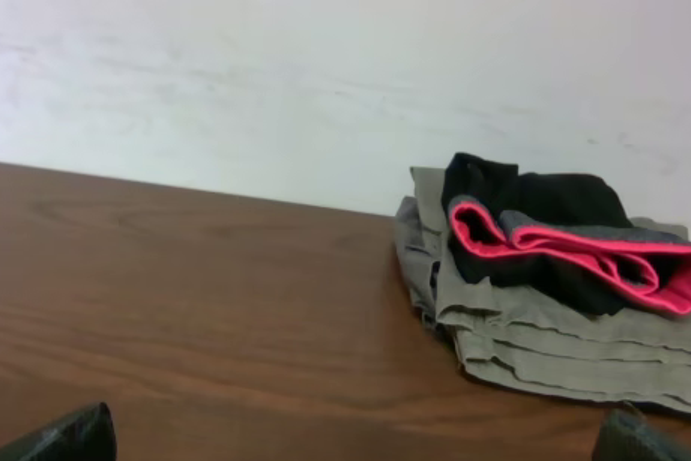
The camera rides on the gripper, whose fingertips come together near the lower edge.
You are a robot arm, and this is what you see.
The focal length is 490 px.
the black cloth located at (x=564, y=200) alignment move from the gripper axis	right by 19.2 centimeters, then down by 5.9 centimeters
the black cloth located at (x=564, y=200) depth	45.2 centimeters
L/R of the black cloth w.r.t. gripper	right
